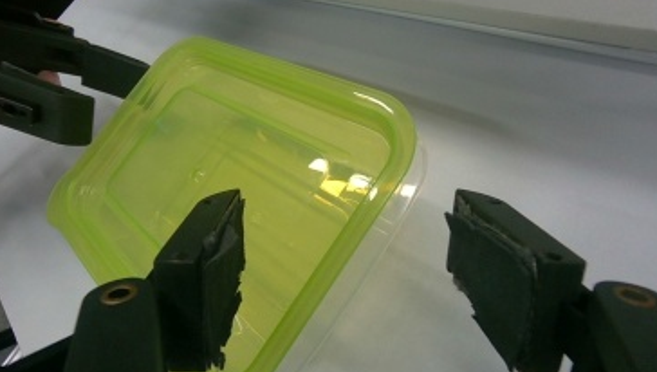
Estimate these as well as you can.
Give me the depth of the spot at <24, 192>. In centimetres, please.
The depth is 28.9cm.
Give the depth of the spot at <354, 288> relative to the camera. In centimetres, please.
It's roughly 15.8cm from the lens.
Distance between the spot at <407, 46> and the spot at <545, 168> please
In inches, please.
~3.7in
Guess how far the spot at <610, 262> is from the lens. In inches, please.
I'd estimate 5.0in.
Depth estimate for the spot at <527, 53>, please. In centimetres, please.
I'd estimate 17.1cm.
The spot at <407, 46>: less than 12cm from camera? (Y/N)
N
